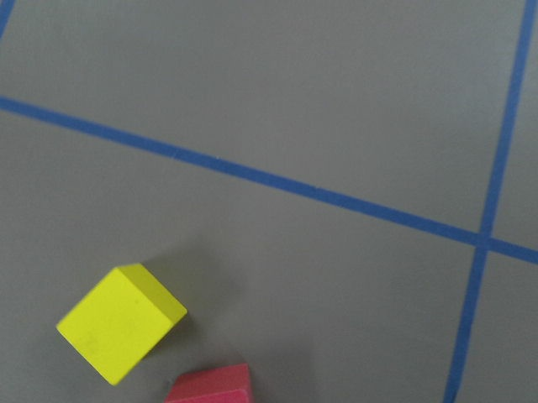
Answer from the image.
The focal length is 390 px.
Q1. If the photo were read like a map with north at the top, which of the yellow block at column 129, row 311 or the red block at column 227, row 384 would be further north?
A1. the yellow block

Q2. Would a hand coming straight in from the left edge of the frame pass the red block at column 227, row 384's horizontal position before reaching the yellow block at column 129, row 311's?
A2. no

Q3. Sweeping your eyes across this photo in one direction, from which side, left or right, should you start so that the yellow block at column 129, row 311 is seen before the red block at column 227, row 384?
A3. left

